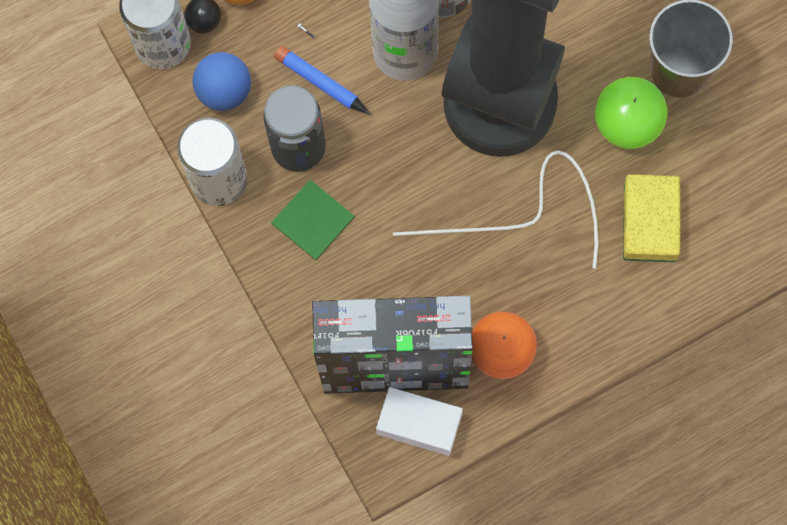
> Not the pixel distance, the real one: how far is pixel (307,417) from the marker near (320,79) (feet)? No need to be exact.
3 feet
> What's the as-the-crow-flies distance from the box near (419,421) to the sponge near (651,218) (feet)? No need to be exact.
1 foot
> Looking at this photo, what's the depth of the box near (419,421)?
A: 11 feet B: 7 feet C: 4 feet D: 3 feet
B: 7 feet
> I want to know how far the sponge near (651,218) is from the camera.
A: 27 feet B: 53 feet C: 7 feet D: 14 feet
C: 7 feet
> Estimate, in the real 3D scene, the distance from pixel (61,237) to the can near (212,161).
A: 3 feet B: 5 feet C: 2 feet
A: 3 feet
> For the log: distance between pixel (353,251) and pixel (599,139) (feet)? No need to be exact.
1 foot
> If you measured straight from pixel (542,53) to pixel (757,72) with a ruler, what would you get (feet)? No need to be exact.
1 foot
